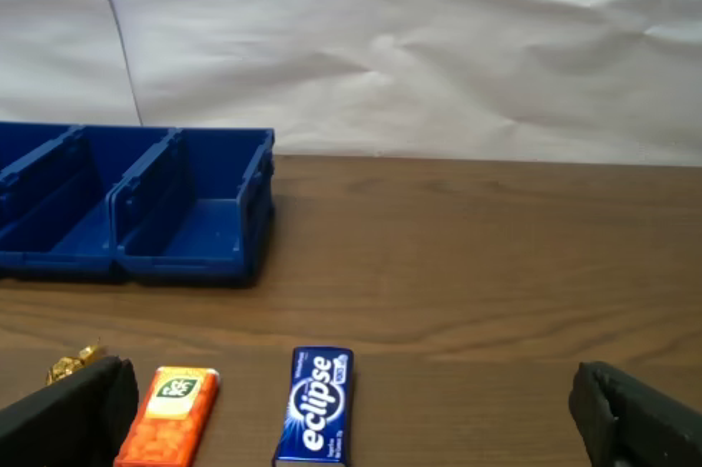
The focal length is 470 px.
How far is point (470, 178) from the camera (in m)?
0.570
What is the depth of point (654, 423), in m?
0.074
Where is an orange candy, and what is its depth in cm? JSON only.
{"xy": [165, 433], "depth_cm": 24.8}
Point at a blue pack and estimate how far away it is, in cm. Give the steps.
Position in the image: (314, 436)
Edge pixels: (287, 407), (349, 411)
Size in the image = √((349 - 287)² + (411 - 407)²) = 62 px
True size ≈ 3.3 cm
Distance = focal length · true size / size in the image = 470 · 3.3 / 62 = 25.0 cm
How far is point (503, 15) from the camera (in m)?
0.516
